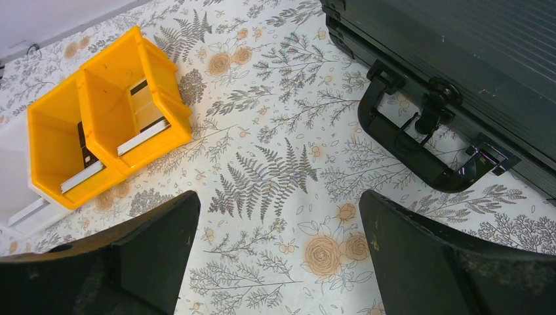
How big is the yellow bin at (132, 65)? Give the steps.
Actual size: about 14.6 cm
Opposite edges: (84, 128), (175, 76)
Apparent size = sqrt((175 - 84)^2 + (128 - 76)^2) = 105 px
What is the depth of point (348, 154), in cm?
33.4
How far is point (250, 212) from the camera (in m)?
0.363
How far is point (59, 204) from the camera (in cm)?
43.2
